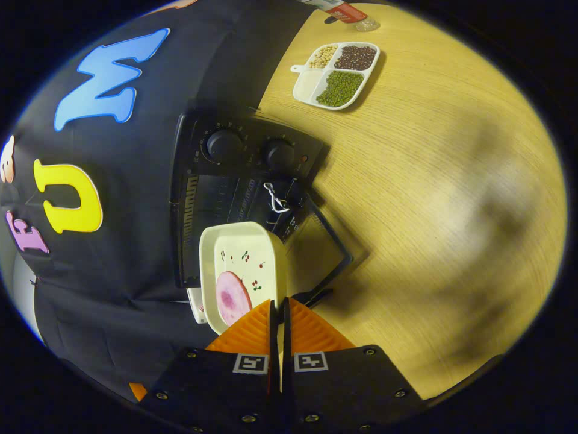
From this vantage point, how far off is the cream dish at [245, 265]? Reply in plain English. Answer: It's 181 mm away.
The bench at [431, 181] closer than 90 mm to the lens? Return a boolean. Answer: false
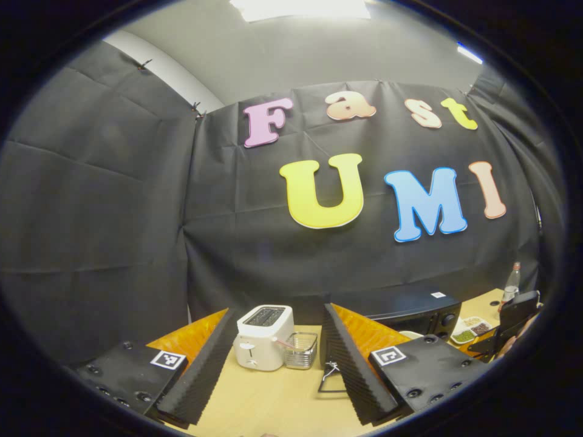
From this vantage point, how far off is the spot at [367, 190]? Reply in plain English. Answer: It's 735 mm away.
The white toaster at [263, 337] closer than 300 mm to the lens? Return a boolean. Answer: false
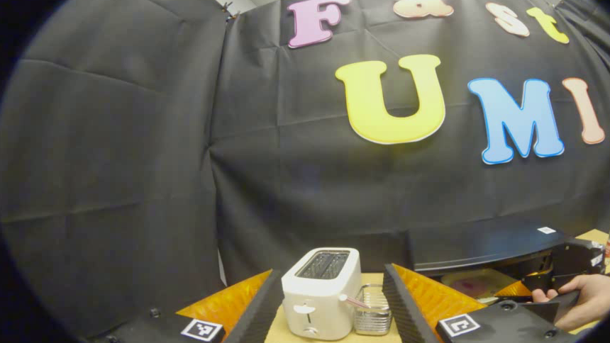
From this vantage point, how far off is the spot at [296, 54]? Reply in plain English. Answer: It's 776 mm away.
The spot at [444, 142] closer than 1400 mm to the lens? Return a boolean. Answer: true
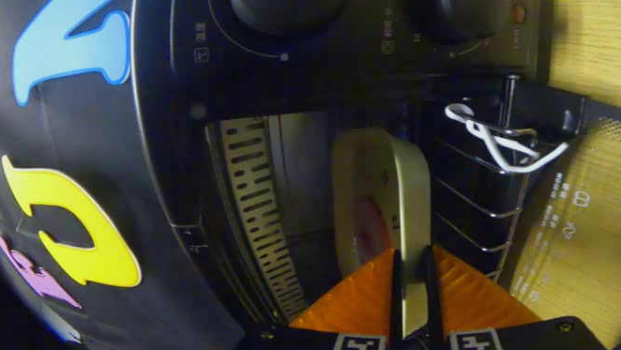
From this vantage point, how far off is the spot at [379, 280]? Reply in plain English. Answer: It's 117 mm away.
The spot at [309, 77] closer than 140 mm to the lens? Return a boolean. Answer: true
